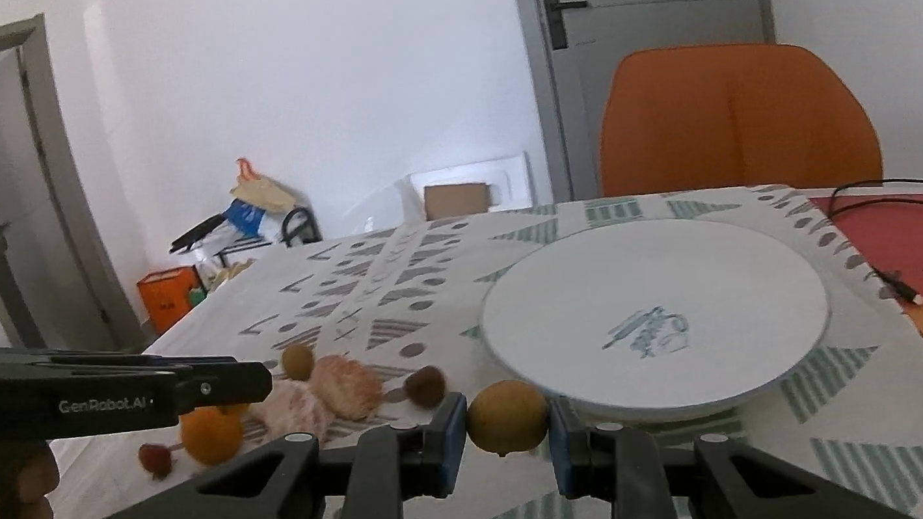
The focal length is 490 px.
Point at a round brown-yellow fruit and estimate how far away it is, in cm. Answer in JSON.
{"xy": [509, 412], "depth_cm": 12.3}
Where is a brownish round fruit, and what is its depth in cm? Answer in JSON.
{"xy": [426, 388], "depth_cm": 27.1}
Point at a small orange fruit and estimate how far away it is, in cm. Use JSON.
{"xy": [213, 435], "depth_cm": 24.7}
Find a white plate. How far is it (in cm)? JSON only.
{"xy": [650, 318], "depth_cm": 30.3}
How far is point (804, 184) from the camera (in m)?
0.666
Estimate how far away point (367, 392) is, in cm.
28.1
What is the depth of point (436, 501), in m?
0.212
